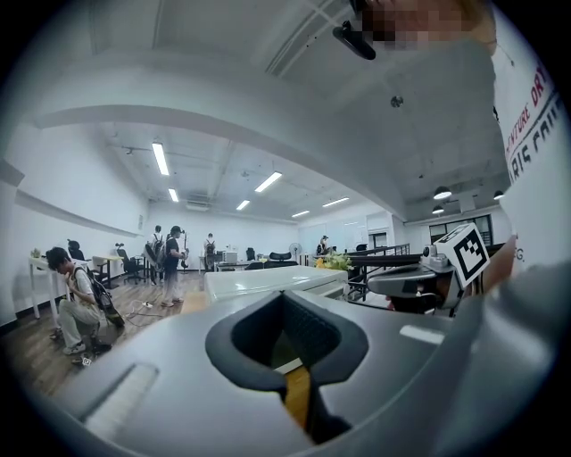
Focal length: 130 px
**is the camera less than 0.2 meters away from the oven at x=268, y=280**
No

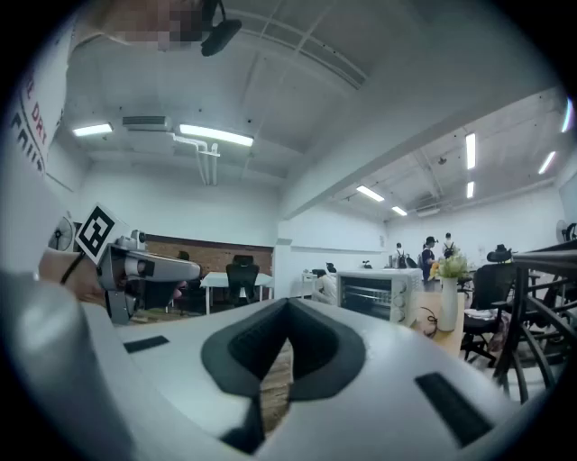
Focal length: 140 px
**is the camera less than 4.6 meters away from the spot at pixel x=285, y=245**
Yes

